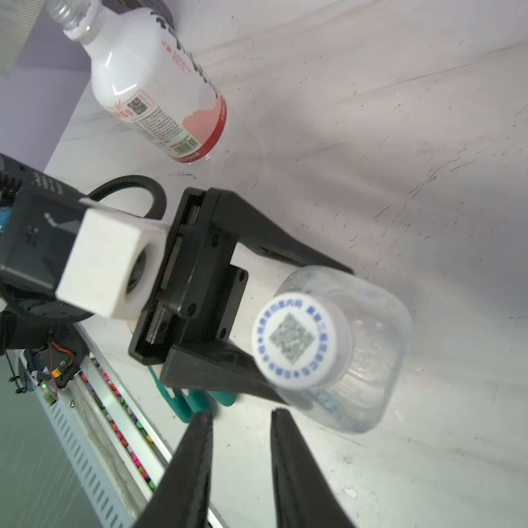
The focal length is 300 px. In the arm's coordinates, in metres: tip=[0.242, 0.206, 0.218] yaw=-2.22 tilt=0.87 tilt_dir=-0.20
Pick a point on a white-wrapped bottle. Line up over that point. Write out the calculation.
White-wrapped bottle: at (154, 86)
Spot straight below the gripper: (344, 380)
Error right in the image: about -0.081 m
Error up in the image: about 0.186 m
Image right, in the arm's axes = (cos(yaw), sin(yaw)) = (cos(-2.22), sin(-2.22)) = (-0.605, -0.797)
Image up, in the arm's axes = (-sin(yaw), cos(yaw)) = (0.797, -0.605)
Move = error right * image right + error up * image up = -0.081 * (-0.605, -0.797) + 0.186 * (0.797, -0.605) = (0.197, -0.048) m
Target = tip + move = (0.242, 0.206) + (0.197, -0.048) = (0.439, 0.158) m
Distance to move = sqrt(0.197^2 + (-0.048)^2) = 0.203 m
Lined up already (within 0.02 m)? 0.203 >= 0.02, so no
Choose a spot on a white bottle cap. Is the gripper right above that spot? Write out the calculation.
White bottle cap: at (301, 339)
Spot straight below the gripper: (344, 380)
Error right in the image: about 0.021 m (as if seen from straight overhead; perspective puts the point's pixel left of the landing spot)
Error up in the image: about 0.026 m
Image right, in the arm's axes = (cos(yaw), sin(yaw)) = (cos(-2.22), sin(-2.22)) = (-0.605, -0.797)
Image up, in the arm's axes = (-sin(yaw), cos(yaw)) = (0.797, -0.605)
Move = error right * image right + error up * image up = 0.021 * (-0.605, -0.797) + 0.026 * (0.797, -0.605) = (0.008, -0.032) m
Target = tip + move = (0.242, 0.206) + (0.008, -0.032) = (0.250, 0.174) m
Distance to move = sqrt(0.008^2 + (-0.032)^2) = 0.033 m
Lined up (within 0.02 m)? 0.033 >= 0.02, so no
